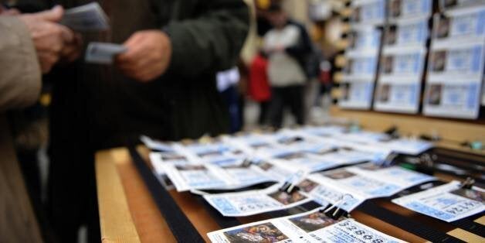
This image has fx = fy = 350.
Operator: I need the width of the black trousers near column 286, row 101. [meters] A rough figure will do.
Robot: 0.4
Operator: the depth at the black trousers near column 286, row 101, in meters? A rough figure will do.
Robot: 3.5
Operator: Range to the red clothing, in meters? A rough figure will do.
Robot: 3.8
